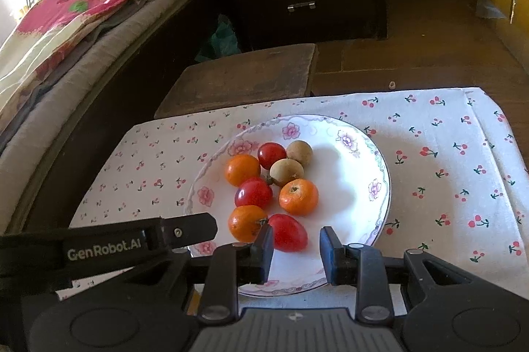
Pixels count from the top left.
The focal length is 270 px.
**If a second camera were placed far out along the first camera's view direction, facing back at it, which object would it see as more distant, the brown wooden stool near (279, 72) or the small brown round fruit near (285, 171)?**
the small brown round fruit

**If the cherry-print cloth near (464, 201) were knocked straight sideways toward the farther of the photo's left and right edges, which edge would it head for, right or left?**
left

